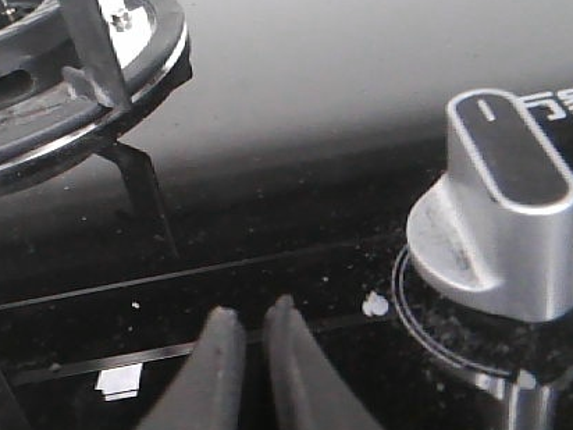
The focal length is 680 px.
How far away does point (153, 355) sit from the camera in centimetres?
16.6

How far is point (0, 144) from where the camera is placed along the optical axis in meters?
0.244

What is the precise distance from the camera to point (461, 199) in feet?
0.496

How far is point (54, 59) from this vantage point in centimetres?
28.0

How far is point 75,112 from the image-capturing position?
0.254 metres

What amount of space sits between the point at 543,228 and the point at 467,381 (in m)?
0.038

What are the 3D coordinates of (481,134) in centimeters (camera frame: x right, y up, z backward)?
(4.1, 1.7, -14.3)

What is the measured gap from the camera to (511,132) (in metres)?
0.142

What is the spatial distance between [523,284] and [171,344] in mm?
82

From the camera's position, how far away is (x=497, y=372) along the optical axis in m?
0.146

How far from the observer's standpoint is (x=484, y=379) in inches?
5.72

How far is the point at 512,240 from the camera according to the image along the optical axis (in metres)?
0.130

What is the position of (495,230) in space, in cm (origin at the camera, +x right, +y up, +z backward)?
(4.0, -0.3, -13.3)

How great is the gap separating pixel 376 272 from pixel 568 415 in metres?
0.054

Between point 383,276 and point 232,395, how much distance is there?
9.6 centimetres

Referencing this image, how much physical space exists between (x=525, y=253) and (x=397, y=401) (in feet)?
0.131

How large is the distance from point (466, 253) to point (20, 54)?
0.205 meters

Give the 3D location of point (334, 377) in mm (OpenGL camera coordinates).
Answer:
(5, -19, -81)
